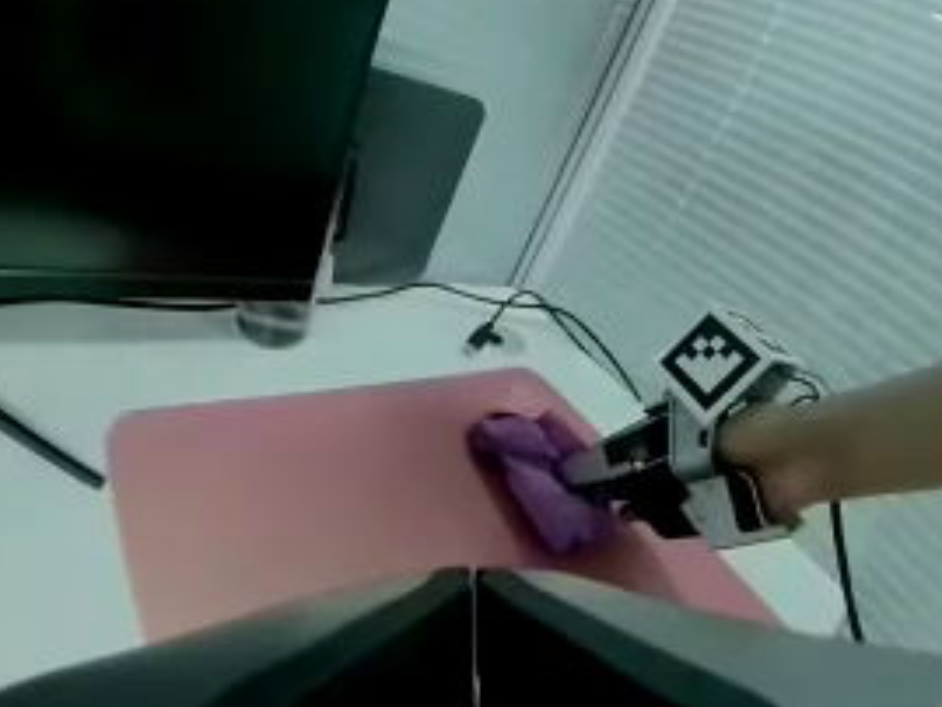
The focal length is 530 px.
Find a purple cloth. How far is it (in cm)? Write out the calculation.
Position in the image: (527, 453)
Edges: (504, 414), (602, 542)
Size in the image = √((602 − 504)² + (542 − 414)²) = 161 px
True size ≈ 13.4 cm
Depth = focal length × true size / size in the image = 530 × 13.4 / 161 = 44.1 cm
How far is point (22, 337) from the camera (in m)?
0.354
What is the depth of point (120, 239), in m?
0.274
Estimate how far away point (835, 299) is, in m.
0.521
